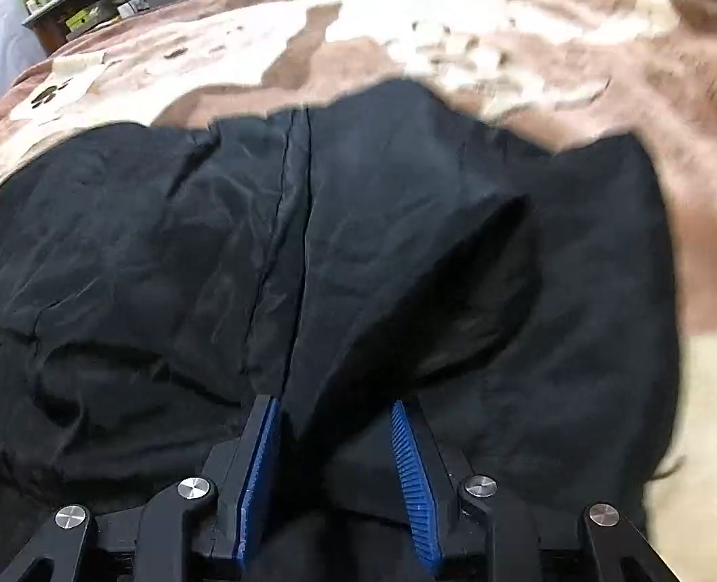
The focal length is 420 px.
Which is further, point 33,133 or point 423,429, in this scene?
point 33,133

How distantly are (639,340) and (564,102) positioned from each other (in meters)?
0.281

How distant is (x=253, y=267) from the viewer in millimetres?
161

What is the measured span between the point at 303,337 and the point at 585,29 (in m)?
0.610

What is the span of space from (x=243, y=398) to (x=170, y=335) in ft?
0.126

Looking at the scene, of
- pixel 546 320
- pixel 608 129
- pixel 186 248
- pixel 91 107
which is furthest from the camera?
pixel 91 107

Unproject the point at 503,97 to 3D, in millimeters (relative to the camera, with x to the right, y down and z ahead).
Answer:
(133, -174, 332)

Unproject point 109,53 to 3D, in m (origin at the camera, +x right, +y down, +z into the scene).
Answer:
(-0.561, -0.556, 0.720)

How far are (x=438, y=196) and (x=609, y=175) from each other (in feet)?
0.287

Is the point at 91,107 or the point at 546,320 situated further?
the point at 91,107

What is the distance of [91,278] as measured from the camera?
154 mm

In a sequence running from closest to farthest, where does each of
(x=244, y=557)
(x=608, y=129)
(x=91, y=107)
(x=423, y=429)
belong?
(x=244, y=557), (x=423, y=429), (x=608, y=129), (x=91, y=107)

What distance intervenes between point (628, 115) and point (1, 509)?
0.564m

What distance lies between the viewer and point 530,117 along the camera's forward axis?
0.304 meters

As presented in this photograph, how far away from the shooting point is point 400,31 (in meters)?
0.479

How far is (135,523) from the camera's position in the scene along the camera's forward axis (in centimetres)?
6.3

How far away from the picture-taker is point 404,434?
100mm

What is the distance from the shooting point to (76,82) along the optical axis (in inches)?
26.44

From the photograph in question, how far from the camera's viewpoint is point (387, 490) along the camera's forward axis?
13.4 centimetres

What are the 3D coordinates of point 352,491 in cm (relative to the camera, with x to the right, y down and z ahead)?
(-0.1, 7.0, 13.5)

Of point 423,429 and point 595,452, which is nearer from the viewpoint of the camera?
point 423,429

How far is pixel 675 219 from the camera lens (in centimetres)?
22.0

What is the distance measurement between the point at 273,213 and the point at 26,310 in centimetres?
12.6
